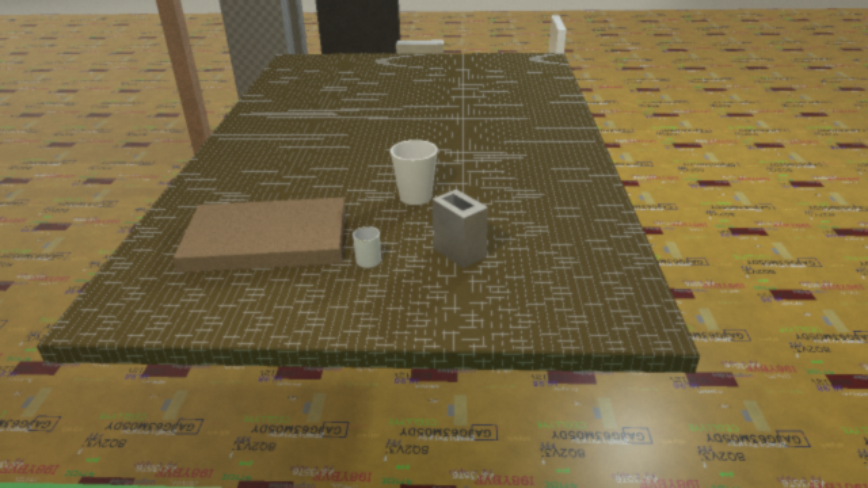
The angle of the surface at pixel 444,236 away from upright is 0°.
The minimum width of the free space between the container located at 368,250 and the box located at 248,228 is 0.8 inches.
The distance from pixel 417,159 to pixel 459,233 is 6.7 inches.
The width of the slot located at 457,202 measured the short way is 0.8 inches.
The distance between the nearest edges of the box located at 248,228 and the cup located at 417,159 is 3.4 inches.
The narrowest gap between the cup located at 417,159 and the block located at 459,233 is 3.9 inches.
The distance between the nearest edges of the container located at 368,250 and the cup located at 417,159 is 5.3 inches.
